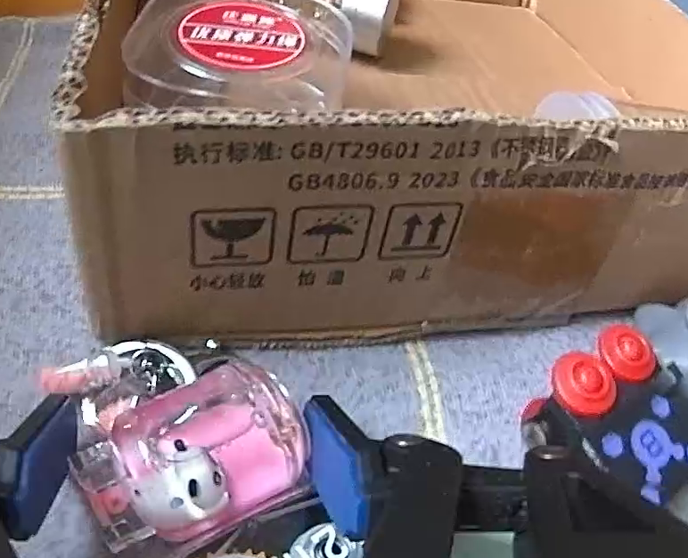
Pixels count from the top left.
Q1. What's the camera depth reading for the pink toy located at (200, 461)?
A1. about 130 mm

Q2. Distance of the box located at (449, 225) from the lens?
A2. about 174 mm

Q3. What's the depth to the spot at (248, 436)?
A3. about 136 mm

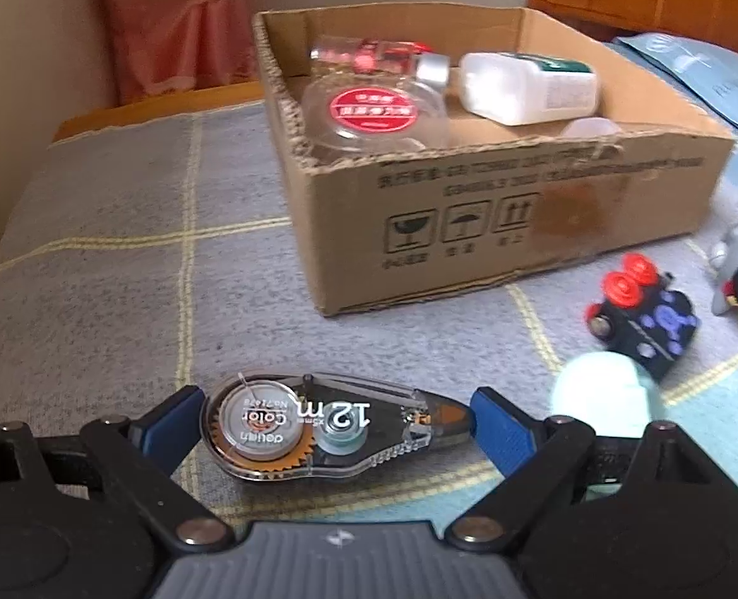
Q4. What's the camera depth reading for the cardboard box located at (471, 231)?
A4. about 193 mm

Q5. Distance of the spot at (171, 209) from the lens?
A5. about 253 mm

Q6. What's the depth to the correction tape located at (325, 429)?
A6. about 132 mm

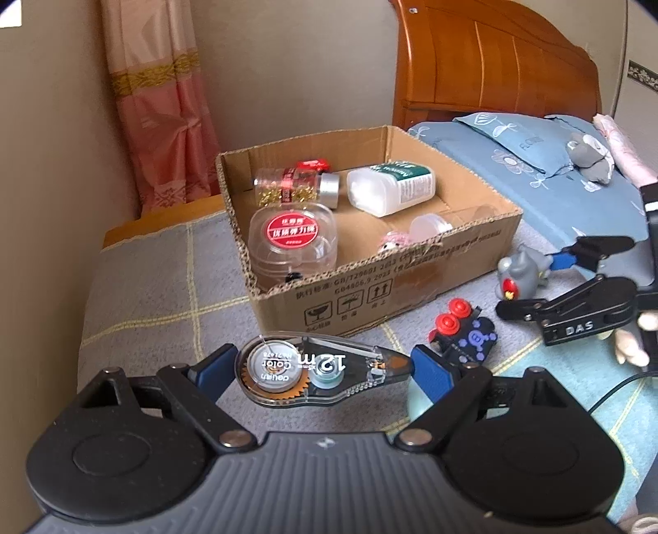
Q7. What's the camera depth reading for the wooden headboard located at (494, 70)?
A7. about 928 mm

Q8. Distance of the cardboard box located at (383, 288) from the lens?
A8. about 222 mm

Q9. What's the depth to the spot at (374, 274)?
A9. about 207 mm

